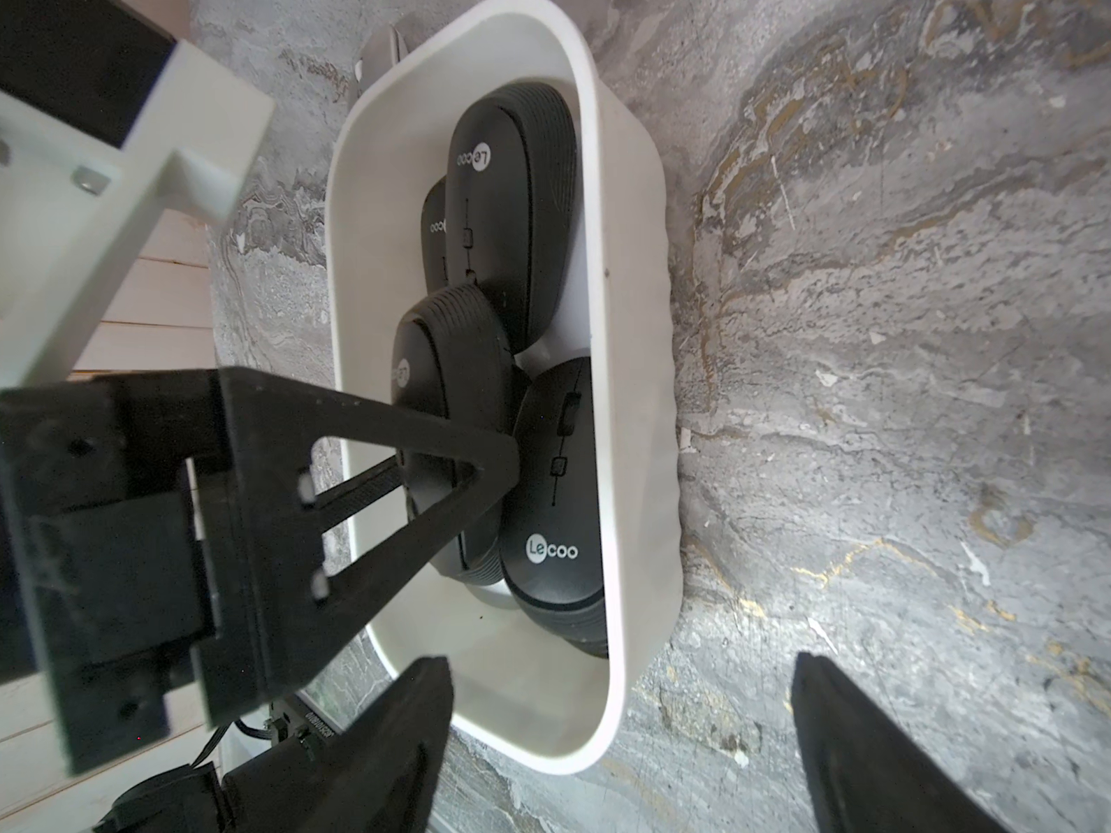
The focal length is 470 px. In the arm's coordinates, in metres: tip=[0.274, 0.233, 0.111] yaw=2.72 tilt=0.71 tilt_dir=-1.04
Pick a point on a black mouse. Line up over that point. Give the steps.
Black mouse: at (514, 141)
Going straight down, the gripper lands at: (781, 542)
Error right in the image ≈ -0.075 m
Error up in the image ≈ 0.132 m
Image right, in the arm's axes = (cos(yaw), sin(yaw)) = (cos(2.72), sin(2.72)) = (-0.912, 0.409)
Image up, in the arm's axes = (-sin(yaw), cos(yaw)) = (-0.409, -0.912)
Move = error right × image right + error up × image up = -0.075 × (-0.912, 0.409) + 0.132 × (-0.409, -0.912) = (0.014, -0.151) m
Target = tip + move = (0.274, 0.233) + (0.014, -0.151) = (0.288, 0.082) m
Distance to move = √(0.014² + (-0.151)²) = 0.152 m
Already lined up (within 0.02 m)? 0.152 ≥ 0.02, so no
